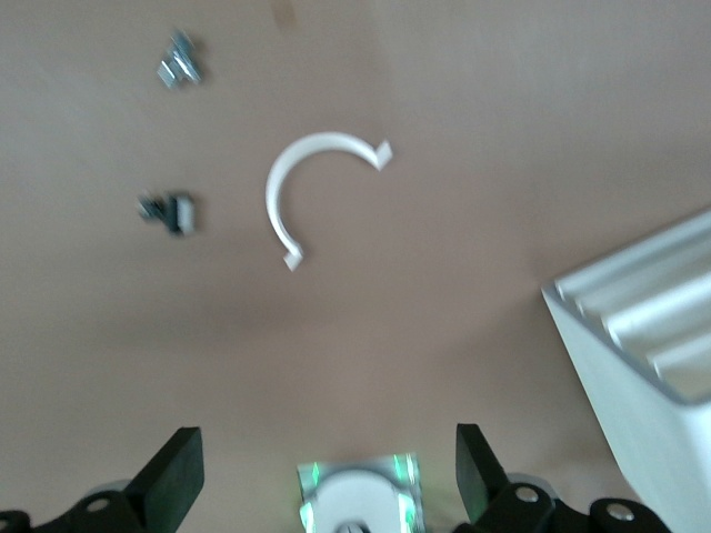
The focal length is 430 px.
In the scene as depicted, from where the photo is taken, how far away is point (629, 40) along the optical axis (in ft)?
1.636

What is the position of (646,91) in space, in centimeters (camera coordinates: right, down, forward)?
(34.7, -21.7, 51.5)

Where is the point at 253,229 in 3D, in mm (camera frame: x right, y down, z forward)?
(-138, -55, 565)

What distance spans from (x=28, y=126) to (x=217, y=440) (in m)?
0.499

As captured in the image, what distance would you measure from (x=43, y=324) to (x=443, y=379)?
579mm

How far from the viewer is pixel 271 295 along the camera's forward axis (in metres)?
0.594

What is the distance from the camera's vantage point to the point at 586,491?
2.307ft

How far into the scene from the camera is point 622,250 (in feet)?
1.880

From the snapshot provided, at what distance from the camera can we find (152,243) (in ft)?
1.872

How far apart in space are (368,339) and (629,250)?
0.369 m

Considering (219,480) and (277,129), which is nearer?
(277,129)

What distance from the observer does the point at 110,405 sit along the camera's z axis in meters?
0.647

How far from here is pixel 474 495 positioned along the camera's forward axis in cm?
12.4

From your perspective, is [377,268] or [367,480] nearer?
[377,268]

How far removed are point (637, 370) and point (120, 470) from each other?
0.739 meters

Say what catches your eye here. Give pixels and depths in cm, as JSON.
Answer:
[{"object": "table", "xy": [367, 355], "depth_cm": 62.2}]

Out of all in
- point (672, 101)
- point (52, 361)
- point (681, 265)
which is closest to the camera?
point (681, 265)

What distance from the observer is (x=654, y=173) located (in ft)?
1.788
